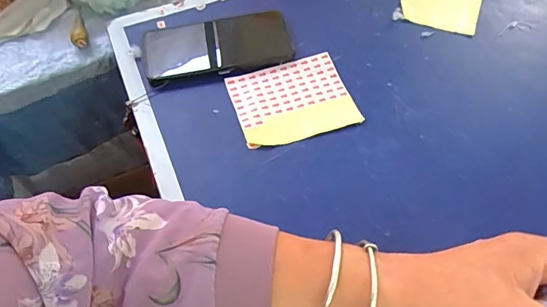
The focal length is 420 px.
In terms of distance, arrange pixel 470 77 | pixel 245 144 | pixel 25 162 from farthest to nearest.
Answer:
pixel 25 162, pixel 470 77, pixel 245 144

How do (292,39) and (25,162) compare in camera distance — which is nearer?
(292,39)

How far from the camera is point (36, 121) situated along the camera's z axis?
532 millimetres

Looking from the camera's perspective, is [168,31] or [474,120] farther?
[168,31]

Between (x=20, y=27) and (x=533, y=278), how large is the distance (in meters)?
0.600

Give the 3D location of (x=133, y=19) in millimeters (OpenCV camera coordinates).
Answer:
(-170, -162, 510)

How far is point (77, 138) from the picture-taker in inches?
22.95

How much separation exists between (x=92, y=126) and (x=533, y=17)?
581 mm

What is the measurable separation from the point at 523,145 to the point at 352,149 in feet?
0.553

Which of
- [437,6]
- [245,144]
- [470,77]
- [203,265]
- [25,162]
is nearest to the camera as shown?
[203,265]

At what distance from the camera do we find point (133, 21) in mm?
510

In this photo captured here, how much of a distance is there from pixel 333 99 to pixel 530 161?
0.648 ft

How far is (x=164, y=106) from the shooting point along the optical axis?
445 millimetres

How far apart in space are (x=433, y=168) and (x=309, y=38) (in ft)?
0.669

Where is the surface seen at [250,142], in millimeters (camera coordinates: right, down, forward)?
(-23, -11, 419)

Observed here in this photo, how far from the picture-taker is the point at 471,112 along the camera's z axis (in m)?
0.449

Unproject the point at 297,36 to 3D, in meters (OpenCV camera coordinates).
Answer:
(0.028, -0.139, 0.503)

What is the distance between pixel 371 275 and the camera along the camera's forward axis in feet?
0.897

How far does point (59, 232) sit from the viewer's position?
0.946ft

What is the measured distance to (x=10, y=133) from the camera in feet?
1.743

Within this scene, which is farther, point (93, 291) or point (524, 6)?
point (524, 6)

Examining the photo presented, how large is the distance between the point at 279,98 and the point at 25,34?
0.333m

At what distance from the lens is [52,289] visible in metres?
0.261
